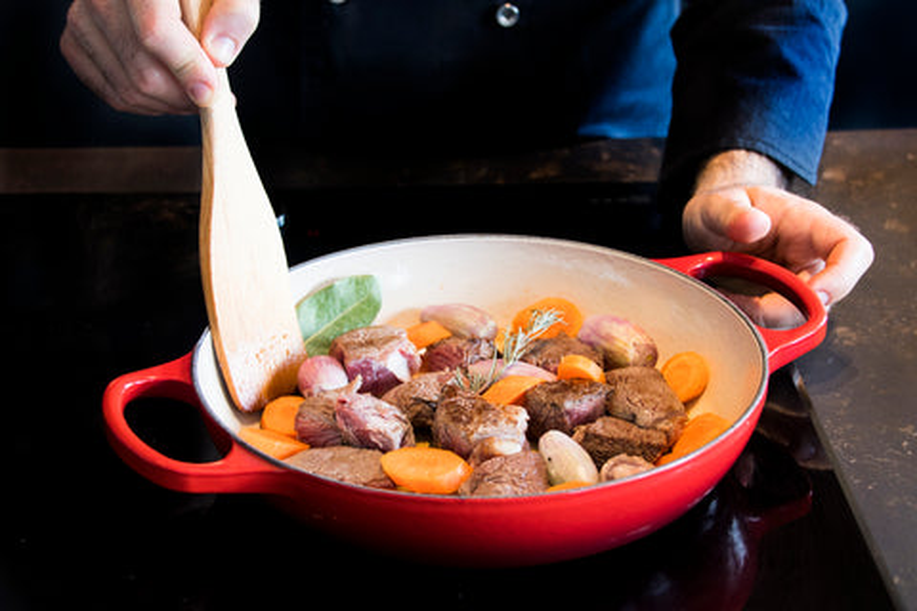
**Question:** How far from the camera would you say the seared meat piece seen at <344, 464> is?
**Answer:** 57.3 cm

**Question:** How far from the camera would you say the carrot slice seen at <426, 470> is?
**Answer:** 56.6 cm

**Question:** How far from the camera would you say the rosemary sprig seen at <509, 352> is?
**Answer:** 67.7 cm

